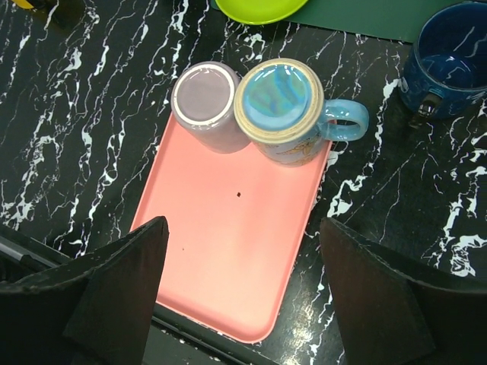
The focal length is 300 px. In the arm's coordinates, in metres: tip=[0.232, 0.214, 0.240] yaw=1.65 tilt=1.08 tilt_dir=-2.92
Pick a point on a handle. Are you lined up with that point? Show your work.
Handle: pixel (340, 109)
Going straight down, the gripper lands at: (294, 235)
Gap right in the image ≈ 0.058 m
Gap up in the image ≈ 0.109 m
Image right, in the arm's axes = (cos(yaw), sin(yaw)) = (cos(1.65), sin(1.65)) = (-0.079, 0.997)
Image up, in the arm's axes = (-sin(yaw), cos(yaw)) = (-0.997, -0.079)
Move = gap right × image right + gap up × image up = 0.058 × (-0.079, 0.997) + 0.109 × (-0.997, -0.079) = (-0.113, 0.049) m
New position = tip + move = (0.232, 0.214) + (-0.113, 0.049) = (0.119, 0.263) m
Distance to move = √((-0.113)² + 0.049²) = 0.123 m
Lined up (within 0.02 m)? 0.123 ≥ 0.02, so no
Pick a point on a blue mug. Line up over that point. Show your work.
Blue mug: pixel (444, 68)
Going straight down, the gripper lands at: (294, 235)
Gap right in the image ≈ 0.181 m
Gap up in the image ≈ 0.186 m
Image right, in the arm's axes = (cos(yaw), sin(yaw)) = (cos(1.65), sin(1.65)) = (-0.079, 0.997)
Image up, in the arm's axes = (-sin(yaw), cos(yaw)) = (-0.997, -0.079)
Move = gap right × image right + gap up × image up = 0.181 × (-0.079, 0.997) + 0.186 × (-0.997, -0.079) = (-0.200, 0.166) m
New position = tip + move = (0.232, 0.214) + (-0.200, 0.166) = (0.032, 0.380) m
Distance to move = √((-0.200)² + 0.166²) = 0.260 m
Already lined up (within 0.02 m)? 0.260 ≥ 0.02, so no
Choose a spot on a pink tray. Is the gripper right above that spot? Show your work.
Pink tray: pixel (236, 209)
Going straight down, the gripper lands at: (294, 235)
Gap right in the image ≈ -0.073 m
Gap up in the image ≈ 0.033 m
Image right, in the arm's axes = (cos(yaw), sin(yaw)) = (cos(1.65), sin(1.65)) = (-0.079, 0.997)
Image up, in the arm's axes = (-sin(yaw), cos(yaw)) = (-0.997, -0.079)
Move = gap right × image right + gap up × image up = -0.073 × (-0.079, 0.997) + 0.033 × (-0.997, -0.079) = (-0.027, -0.075) m
New position = tip + move = (0.232, 0.214) + (-0.027, -0.075) = (0.205, 0.139) m
Distance to move = √((-0.027)² + (-0.075)²) = 0.080 m
Lined up (within 0.02 m)? 0.080 ≥ 0.02, so no
